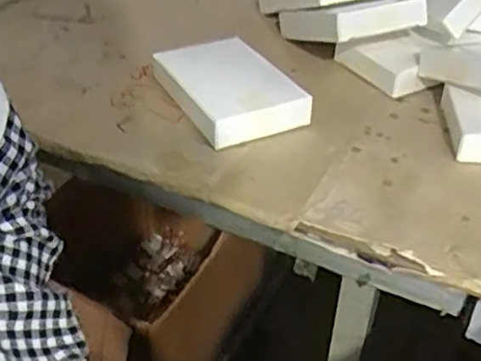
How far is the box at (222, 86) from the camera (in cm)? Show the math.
Edge pixels: (152, 54), (310, 122)
Actual size: about 12.1 cm
Size in the image = sqrt((310 - 152)^2 + (122 - 54)^2) = 172 px
Focal length: about 630 px
Distance from the camera = focal length * actual size / size in the image = 630 * 12.1 / 172 = 44.3 cm
